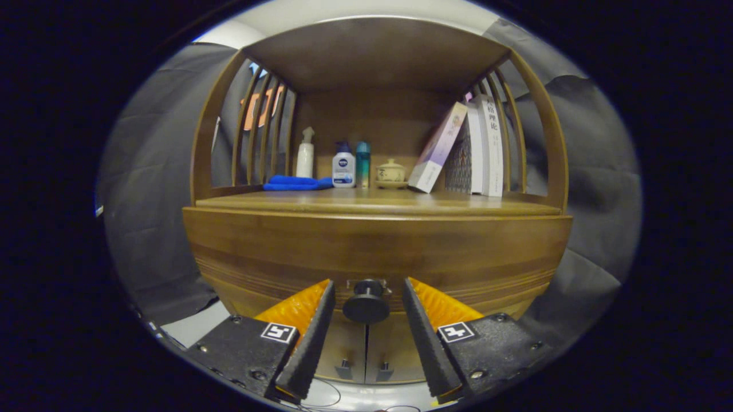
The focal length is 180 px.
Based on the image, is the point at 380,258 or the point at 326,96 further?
the point at 326,96

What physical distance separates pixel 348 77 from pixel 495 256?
0.566 m

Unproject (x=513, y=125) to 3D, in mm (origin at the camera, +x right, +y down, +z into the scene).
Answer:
(283, -190, 245)

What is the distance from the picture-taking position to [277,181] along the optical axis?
375mm

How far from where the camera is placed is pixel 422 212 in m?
0.160

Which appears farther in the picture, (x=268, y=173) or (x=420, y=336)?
(x=268, y=173)

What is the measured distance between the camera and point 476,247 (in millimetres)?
152

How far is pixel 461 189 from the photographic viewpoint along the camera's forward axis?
0.384 m

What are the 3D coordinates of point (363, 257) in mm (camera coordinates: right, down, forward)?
(-7, 50, 162)

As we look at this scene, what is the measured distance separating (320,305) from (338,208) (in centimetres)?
9.8

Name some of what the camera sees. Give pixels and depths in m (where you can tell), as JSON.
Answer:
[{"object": "small lidded pot", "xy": [390, 170], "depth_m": 0.418}, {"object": "white-and-blue bottle", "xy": [343, 165], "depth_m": 0.458}, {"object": "white pump bottle", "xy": [304, 154], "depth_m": 0.455}, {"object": "wooden countertop", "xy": [372, 203]}, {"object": "dark round knob", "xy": [367, 303], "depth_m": 0.117}, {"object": "blue folded cloth", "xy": [297, 183], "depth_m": 0.375}]

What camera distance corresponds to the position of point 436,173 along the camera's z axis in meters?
0.322

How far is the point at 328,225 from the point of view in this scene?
0.519 feet

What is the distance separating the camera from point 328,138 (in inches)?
19.33

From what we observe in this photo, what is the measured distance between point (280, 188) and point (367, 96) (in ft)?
1.301

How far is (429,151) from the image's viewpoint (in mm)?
350

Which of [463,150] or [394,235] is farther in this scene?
[463,150]

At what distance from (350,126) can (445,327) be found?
545mm
